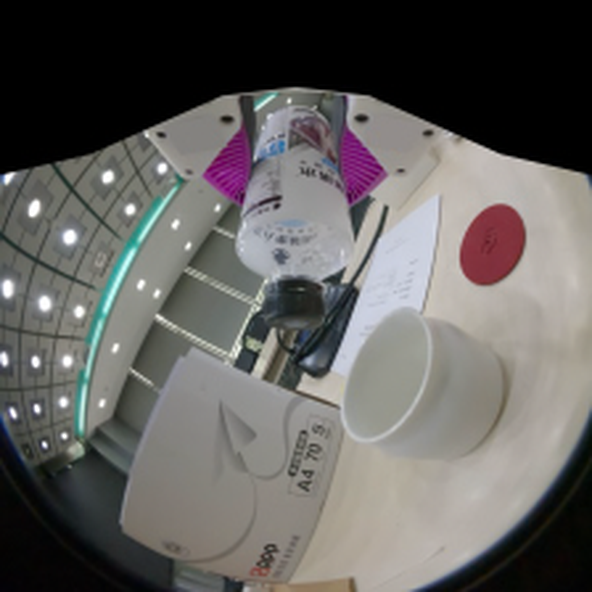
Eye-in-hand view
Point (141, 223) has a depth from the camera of 2.63 m.
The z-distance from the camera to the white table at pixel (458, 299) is 0.18 m.
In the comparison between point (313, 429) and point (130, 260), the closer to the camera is point (313, 429).
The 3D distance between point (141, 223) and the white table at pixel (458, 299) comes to 3.55 m.
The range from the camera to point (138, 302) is 3.52 m.
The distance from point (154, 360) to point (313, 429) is 5.26 m.
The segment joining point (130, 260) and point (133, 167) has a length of 1.47 m.
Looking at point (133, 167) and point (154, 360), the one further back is point (154, 360).
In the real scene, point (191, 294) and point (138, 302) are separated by 1.56 m, point to point.
